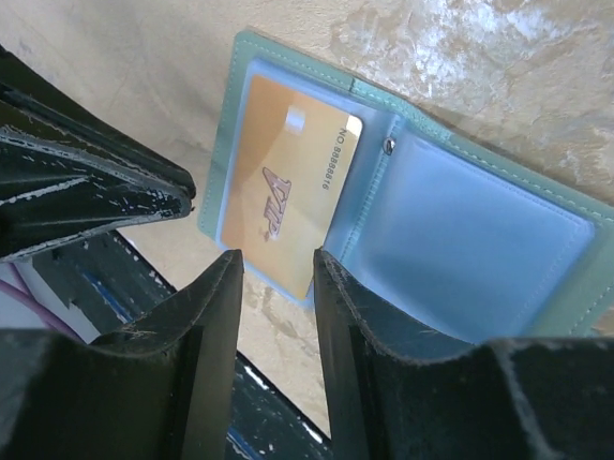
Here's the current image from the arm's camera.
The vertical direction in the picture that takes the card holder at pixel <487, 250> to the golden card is up.
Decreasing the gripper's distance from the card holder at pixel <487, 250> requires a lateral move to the right.
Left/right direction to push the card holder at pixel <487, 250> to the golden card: left.
